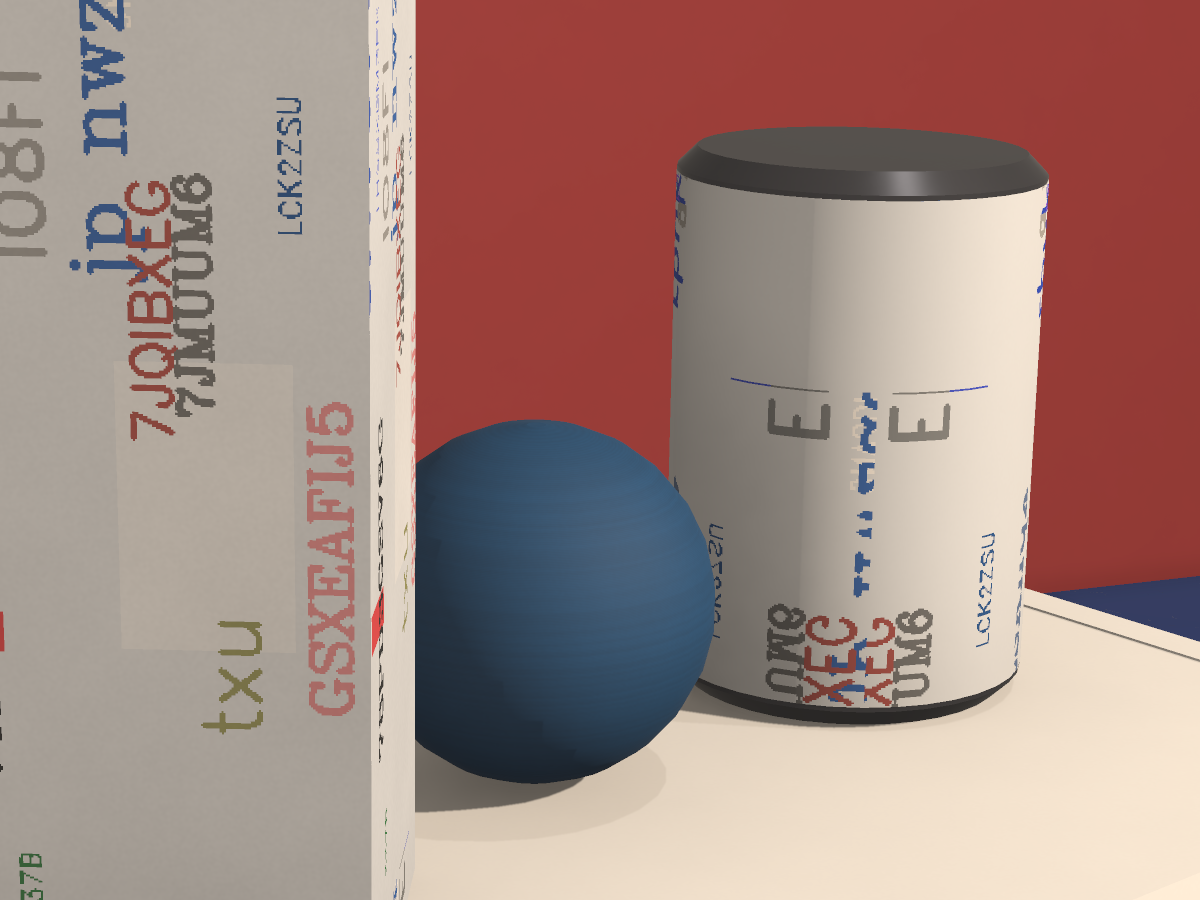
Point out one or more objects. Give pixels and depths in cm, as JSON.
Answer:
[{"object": "ball", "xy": [552, 601], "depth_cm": 45.0}]

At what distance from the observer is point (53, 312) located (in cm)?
35.6

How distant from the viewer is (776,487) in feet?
1.666

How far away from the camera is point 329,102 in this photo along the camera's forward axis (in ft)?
1.141

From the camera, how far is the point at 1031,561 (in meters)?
3.459

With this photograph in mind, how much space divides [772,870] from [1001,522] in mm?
103

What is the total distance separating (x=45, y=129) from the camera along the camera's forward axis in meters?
0.349

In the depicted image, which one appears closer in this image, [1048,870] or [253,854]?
[253,854]

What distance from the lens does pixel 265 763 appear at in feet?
1.217

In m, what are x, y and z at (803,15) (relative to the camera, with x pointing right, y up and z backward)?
(0.244, 0.521, -3.149)

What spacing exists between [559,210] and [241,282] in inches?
108.18

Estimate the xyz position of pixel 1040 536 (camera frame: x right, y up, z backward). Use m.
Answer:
(0.580, -0.114, -3.455)

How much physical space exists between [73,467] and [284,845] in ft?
0.203

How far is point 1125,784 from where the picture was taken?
49.1 centimetres

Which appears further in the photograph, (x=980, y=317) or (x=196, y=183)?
(x=980, y=317)

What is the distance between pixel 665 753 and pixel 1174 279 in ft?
9.979

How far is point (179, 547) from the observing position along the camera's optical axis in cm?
36.3

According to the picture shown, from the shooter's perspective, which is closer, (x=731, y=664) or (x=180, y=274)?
(x=180, y=274)
